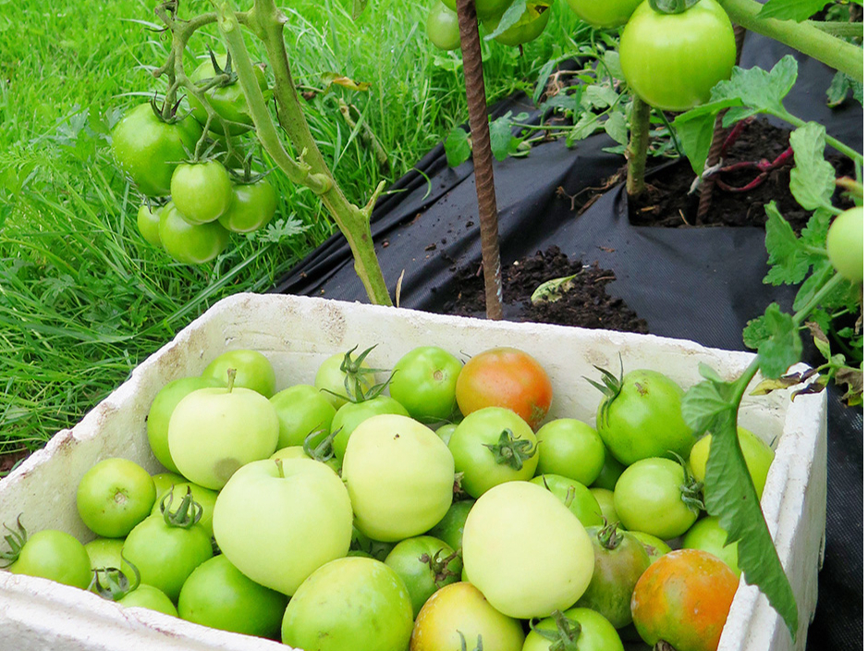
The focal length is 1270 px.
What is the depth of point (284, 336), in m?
1.05
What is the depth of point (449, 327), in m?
0.99
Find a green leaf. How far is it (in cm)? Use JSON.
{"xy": [746, 519], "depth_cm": 64.3}
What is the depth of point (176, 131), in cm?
91.9
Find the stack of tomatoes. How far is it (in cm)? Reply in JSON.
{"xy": [191, 178], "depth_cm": 90.5}
